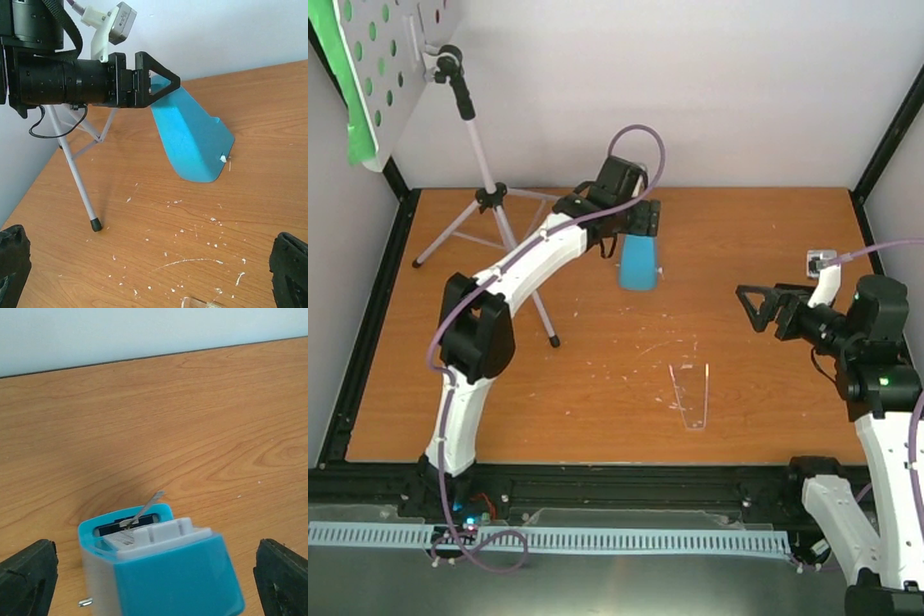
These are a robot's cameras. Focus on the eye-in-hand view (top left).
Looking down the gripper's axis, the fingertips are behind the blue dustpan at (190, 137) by 298 mm.
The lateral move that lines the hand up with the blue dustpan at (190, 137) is 62 mm to the right.
